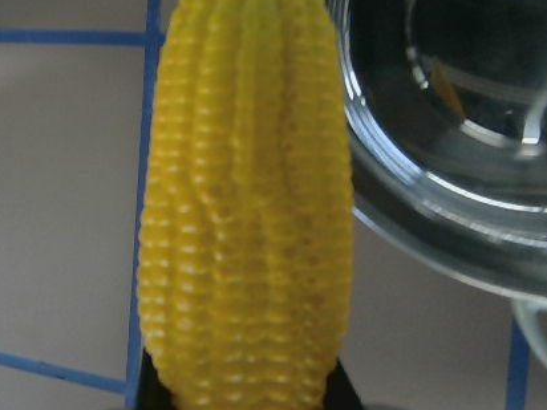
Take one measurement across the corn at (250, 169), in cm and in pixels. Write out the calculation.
Physical span ≈ 4.2 cm
Edges: (149, 169), (349, 169)
Span in pixels = 349 − 149 = 200 px
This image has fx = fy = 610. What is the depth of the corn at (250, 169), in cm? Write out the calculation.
Distance from the camera = focal length × physical span / span in pixels = 610 × 4.2 / 200 = 12.8 cm
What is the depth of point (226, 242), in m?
0.119
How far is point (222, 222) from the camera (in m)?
0.119
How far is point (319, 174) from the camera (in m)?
0.124
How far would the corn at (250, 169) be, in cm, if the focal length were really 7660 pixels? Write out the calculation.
Distance from the camera = focal length × physical span / span in pixels = 7660 × 4.2 / 200 = 160.9 cm
